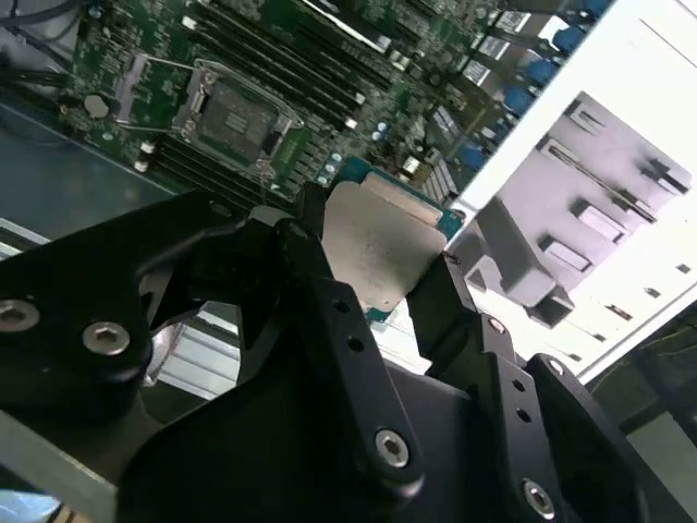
What is the depth value of the spot at (x=62, y=67)?
A. 86 cm B. 131 cm C. 38 cm D. 57 cm

C

How much distance separates the camera from the spot at (x=402, y=461)?
A. 6 cm B. 3 cm

A

I want to know how far the spot at (x=482, y=26) is from the camera.
A. 87 cm B. 34 cm C. 139 cm D. 55 cm

B

